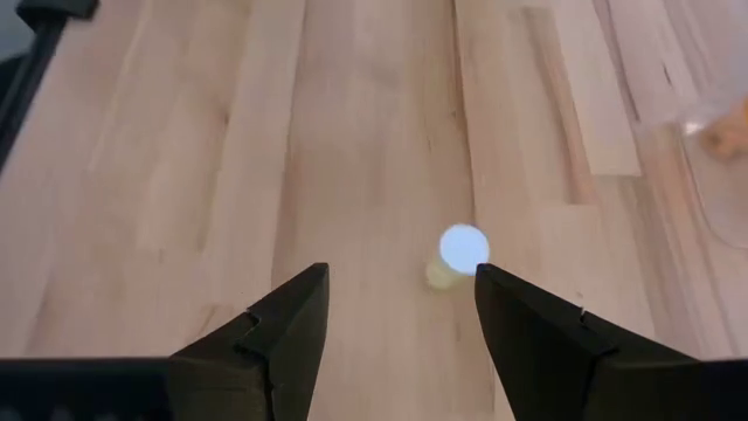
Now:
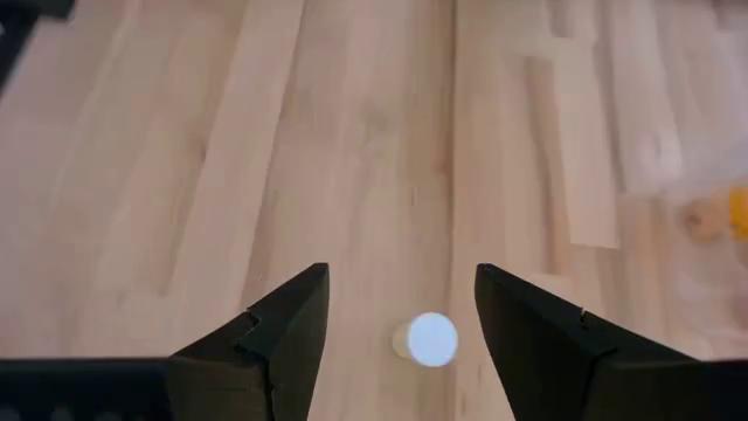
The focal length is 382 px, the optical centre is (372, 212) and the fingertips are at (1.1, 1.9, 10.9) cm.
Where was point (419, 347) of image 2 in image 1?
[450, 256]
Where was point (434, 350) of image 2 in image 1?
[466, 257]
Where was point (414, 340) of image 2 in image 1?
[445, 251]
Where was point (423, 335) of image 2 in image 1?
[454, 244]
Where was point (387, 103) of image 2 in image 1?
[395, 64]
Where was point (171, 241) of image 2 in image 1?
[203, 201]
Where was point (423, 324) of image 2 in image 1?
[453, 235]
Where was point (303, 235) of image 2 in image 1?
[328, 184]
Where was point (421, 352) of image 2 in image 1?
[454, 260]
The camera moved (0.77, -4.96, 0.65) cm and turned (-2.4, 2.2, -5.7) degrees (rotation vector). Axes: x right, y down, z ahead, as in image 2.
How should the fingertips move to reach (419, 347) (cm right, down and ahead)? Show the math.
In image 1: (450, 256)
Lens distortion: small
Without the rotation = (450, 256) rotated by (2.4, -2.2, 5.7) degrees = (431, 246)
Disparity in y = 246 - 347 = -101 px
Pixels from centre = 246 - 212 = 34 px
Depth = (focal length * move down - pixels from centre * move ahead) / disparity = (382 * (-4.96) - 34 * 0.65) / (-101) = (-1894.72 - 22.1) / (-101) = -1916.82 / (-101) = 19.0 cm
Right of the camera = (x - centre x) * depth / focal length = (419 - 372) * 19.0 / 382 = 2.3 cm
Down from the camera = (y - centre y) * depth / focal length = (347 - 212) * 19.0 / 382 = 6.7 cm
Offset = (right, down, depth) - fingertips = (2.3, 6.7, 19.0) - (1.1, 1.9, 10.9) = (1.2, 4.8, 8.1) cm
Is that point where the fingertips would close? no
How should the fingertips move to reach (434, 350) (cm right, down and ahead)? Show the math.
In image 1: (466, 257)
Lens distortion: small
Without the rotation = (466, 257) rotated by (2.4, -2.2, 5.7) degrees = (446, 249)
Disparity in y = 249 - 350 = -101 px
Pixels from centre = 249 - 212 = 37 px
Depth = (focal length * move down - pixels from centre * move ahead) / disparity = (382 * (-4.96) - 37 * 0.65) / (-101) = (-1894.72 - 24.05) / (-101) = -1918.77 / (-101) = 19.0 cm
Right of the camera = (x - centre x) * depth / focal length = (434 - 372) * 19.0 / 382 = 3.1 cm
Down from the camera = (y - centre y) * depth / focal length = (350 - 212) * 19.0 / 382 = 6.9 cm
Offset = (right, down, depth) - fingertips = (3.1, 6.9, 19.0) - (1.1, 1.9, 10.9) = (2.0, 5.0, 8.1) cm
Is that point where the fingertips would close? no
